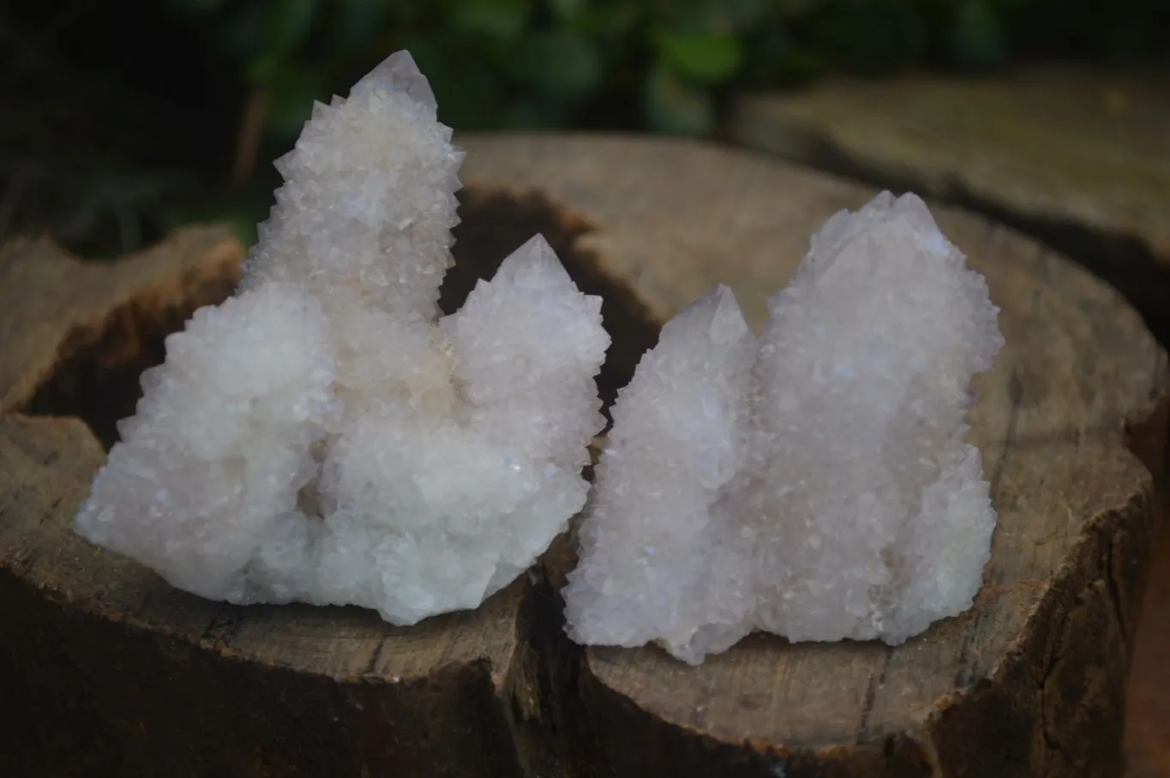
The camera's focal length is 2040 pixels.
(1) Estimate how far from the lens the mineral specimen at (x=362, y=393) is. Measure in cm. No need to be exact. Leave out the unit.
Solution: 36
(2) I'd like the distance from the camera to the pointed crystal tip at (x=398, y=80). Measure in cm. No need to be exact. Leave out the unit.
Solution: 36
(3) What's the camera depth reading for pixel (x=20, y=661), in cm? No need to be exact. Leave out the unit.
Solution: 38
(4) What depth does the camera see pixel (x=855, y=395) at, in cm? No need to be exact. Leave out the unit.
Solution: 35
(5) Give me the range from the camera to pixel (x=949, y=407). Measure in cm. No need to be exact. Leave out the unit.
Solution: 35
